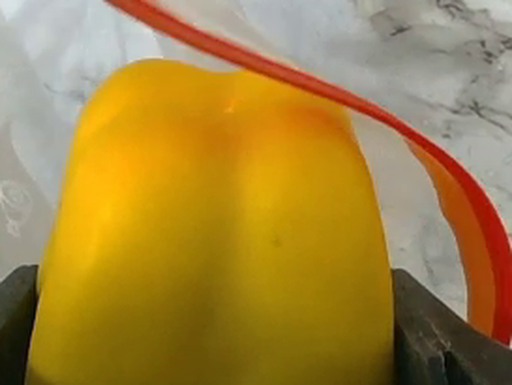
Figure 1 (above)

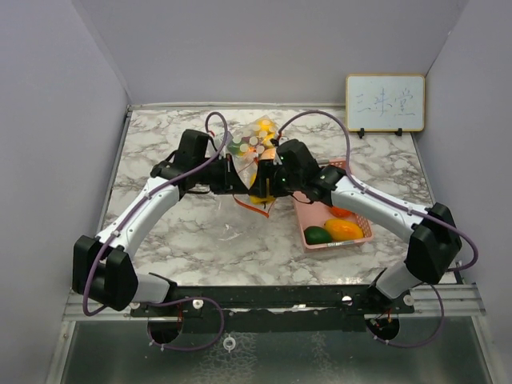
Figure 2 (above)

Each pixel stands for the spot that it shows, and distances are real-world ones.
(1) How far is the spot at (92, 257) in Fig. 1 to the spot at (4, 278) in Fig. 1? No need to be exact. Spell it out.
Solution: Four centimetres.
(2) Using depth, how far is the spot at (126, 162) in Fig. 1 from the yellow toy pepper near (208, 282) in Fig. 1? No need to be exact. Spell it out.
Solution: Two centimetres.
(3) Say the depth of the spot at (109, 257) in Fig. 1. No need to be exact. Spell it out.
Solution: Eleven centimetres.
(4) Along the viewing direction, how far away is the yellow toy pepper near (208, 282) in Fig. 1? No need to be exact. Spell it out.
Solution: Eleven centimetres.
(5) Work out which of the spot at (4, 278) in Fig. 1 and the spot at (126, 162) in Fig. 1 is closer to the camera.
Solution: The spot at (126, 162) in Fig. 1.
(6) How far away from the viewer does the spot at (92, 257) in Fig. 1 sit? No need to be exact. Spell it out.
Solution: Eleven centimetres.
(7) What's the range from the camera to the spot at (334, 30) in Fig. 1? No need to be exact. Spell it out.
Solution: Twenty-nine centimetres.
